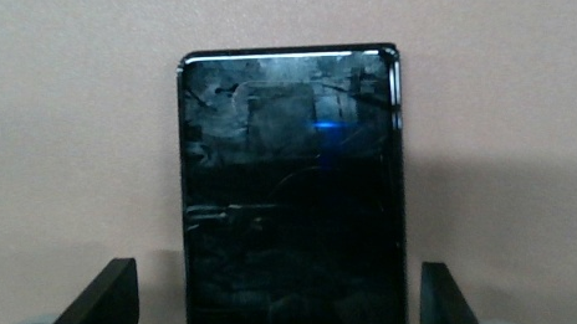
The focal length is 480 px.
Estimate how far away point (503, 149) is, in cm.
16.3
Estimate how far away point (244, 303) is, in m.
0.14
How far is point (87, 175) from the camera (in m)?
0.17
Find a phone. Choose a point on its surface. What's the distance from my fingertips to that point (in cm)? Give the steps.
Where the fingertips would meet: at (283, 273), depth: about 16.4 cm
Phone: at (291, 162), depth: about 14.4 cm
Forward = object depth - fingertip depth = 14.4 - 16.4 = -2.0 cm
Right of the fingertips: about 0.4 cm
Down from the fingertips: about -4.1 cm
Total distance = sqrt(forward^2 + right^2 + down^2) = sqrt((-2.0)^2 + 0.4^2 + (-4.1)^2) = 4.6 cm
